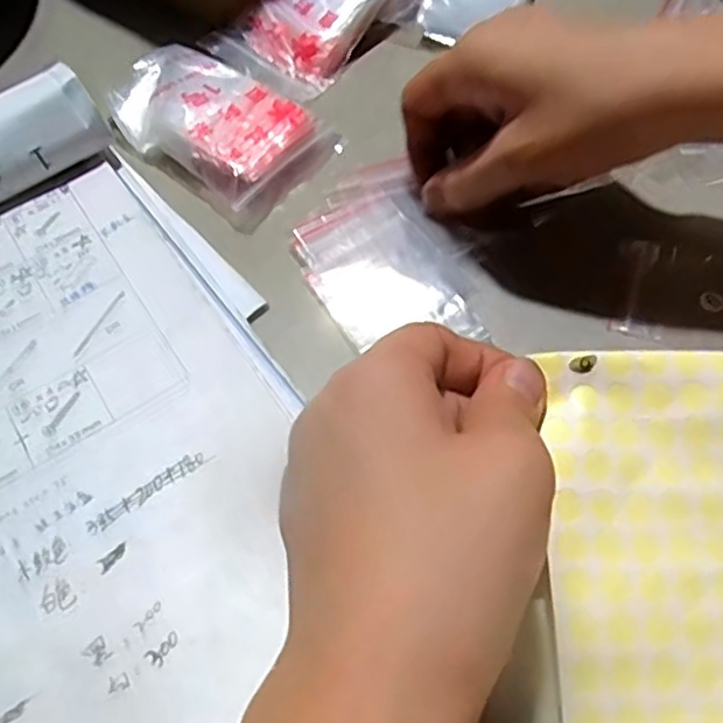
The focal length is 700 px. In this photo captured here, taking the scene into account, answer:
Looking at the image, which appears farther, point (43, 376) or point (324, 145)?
point (324, 145)

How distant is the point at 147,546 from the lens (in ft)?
0.80

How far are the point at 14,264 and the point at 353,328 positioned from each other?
15.4 cm

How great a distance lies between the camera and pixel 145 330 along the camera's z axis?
11.47 inches

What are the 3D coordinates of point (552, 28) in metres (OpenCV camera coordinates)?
(0.068, -0.119, 0.252)

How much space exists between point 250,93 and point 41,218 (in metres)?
0.12

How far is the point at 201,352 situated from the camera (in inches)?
11.16

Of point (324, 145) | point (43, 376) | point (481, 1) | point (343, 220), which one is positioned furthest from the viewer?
point (481, 1)

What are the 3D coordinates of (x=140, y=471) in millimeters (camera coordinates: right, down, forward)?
(-82, 41, 259)

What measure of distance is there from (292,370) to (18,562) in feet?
0.39

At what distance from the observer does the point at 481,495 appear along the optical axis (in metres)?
0.17

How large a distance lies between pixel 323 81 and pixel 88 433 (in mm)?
230

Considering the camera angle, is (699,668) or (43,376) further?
(43,376)

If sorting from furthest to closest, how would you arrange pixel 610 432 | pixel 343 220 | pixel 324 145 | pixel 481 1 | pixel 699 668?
pixel 481 1 > pixel 324 145 > pixel 343 220 > pixel 610 432 > pixel 699 668

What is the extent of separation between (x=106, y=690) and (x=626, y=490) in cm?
17.6

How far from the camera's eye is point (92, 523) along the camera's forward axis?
250 millimetres

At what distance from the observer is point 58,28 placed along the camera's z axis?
43.2 centimetres

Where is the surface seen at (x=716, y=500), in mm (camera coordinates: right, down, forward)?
(114, 45, 226)

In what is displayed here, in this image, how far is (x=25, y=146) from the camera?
31.9 cm

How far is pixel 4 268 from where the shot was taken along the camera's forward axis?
1.015 ft

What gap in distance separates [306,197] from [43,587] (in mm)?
200

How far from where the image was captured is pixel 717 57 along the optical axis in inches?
9.01

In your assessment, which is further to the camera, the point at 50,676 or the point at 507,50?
the point at 507,50
